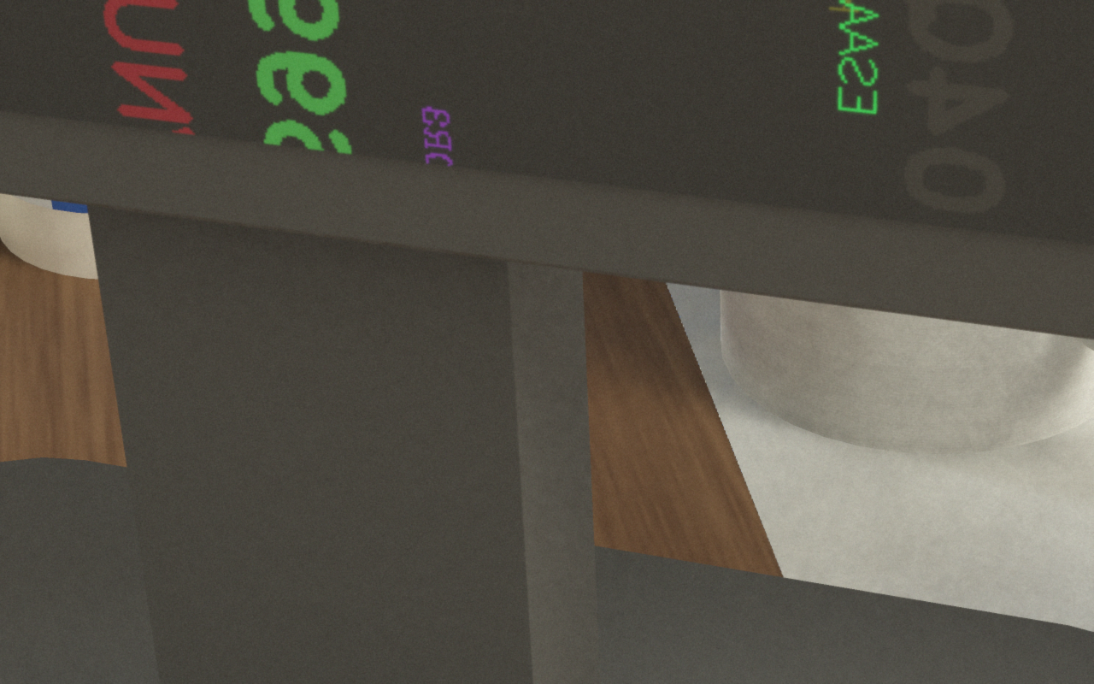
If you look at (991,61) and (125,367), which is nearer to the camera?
(991,61)

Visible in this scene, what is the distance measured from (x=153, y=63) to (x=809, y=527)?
0.596ft

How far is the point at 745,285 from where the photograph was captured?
282mm

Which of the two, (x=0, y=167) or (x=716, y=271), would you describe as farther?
(x=0, y=167)

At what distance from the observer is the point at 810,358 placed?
17.98 inches

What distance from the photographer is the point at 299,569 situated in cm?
33.8

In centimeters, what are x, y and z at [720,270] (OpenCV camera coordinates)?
(1.9, -0.8, 28.2)

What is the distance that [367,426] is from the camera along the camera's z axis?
322 mm

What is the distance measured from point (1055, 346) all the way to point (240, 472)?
173 mm

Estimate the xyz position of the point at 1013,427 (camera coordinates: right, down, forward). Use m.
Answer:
(0.081, 0.015, 0.455)

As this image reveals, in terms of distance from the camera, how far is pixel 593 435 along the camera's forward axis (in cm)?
46.7

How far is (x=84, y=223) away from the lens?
0.519m

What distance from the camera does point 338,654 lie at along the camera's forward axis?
13.51 inches

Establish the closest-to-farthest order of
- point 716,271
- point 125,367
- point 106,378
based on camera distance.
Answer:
point 716,271, point 125,367, point 106,378

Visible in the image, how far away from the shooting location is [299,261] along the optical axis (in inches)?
12.31

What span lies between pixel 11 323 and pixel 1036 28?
30.0 centimetres

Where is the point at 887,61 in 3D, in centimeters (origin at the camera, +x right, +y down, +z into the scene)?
(3.4, -2.8, 26.2)

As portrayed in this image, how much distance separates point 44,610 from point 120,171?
0.423 ft

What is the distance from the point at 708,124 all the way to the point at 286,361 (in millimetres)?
73

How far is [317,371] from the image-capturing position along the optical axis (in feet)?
1.051

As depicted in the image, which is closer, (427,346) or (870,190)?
(870,190)

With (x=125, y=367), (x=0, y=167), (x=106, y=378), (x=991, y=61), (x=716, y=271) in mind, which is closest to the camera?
(x=991, y=61)

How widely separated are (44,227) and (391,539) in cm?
21.5
